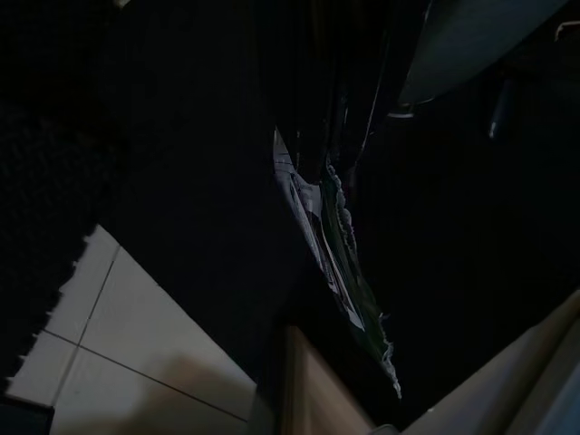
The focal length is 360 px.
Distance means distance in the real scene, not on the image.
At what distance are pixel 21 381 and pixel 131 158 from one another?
0.54m

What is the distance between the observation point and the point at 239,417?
771mm

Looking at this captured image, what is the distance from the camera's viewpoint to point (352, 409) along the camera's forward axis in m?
0.66

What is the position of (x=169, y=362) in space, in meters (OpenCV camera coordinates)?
(-0.249, 0.286, 0.756)

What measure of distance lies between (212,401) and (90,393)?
10.46 inches

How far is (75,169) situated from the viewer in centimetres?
61.4

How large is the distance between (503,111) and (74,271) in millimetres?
863

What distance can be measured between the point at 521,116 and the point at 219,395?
0.80 meters

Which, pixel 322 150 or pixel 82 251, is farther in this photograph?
pixel 82 251

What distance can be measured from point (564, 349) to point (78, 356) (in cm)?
96.6

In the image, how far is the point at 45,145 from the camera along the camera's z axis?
557 mm

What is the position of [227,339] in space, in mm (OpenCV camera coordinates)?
(-127, 234, 742)

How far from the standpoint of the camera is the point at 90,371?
768 millimetres

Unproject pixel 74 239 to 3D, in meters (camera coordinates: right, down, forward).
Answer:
(-0.408, 0.028, 0.687)

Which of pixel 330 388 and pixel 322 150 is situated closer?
pixel 322 150

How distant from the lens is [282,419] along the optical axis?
0.40m

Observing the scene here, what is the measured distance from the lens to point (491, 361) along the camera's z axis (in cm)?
73.0

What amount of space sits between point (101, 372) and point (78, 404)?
0.09 m

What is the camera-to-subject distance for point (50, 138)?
0.56 metres

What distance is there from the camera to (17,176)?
54.6 centimetres

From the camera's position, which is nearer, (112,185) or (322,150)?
(322,150)
